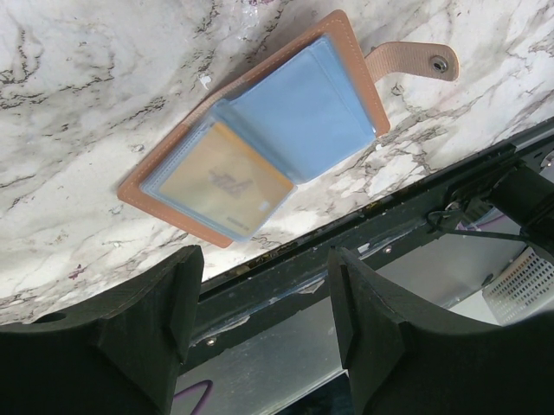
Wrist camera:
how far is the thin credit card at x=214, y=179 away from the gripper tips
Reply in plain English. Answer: Straight-line range from the fingertips to the thin credit card at x=214, y=179: 8.1 centimetres.
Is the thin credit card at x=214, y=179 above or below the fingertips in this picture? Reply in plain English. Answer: The thin credit card at x=214, y=179 appears above the fingertips in the picture.
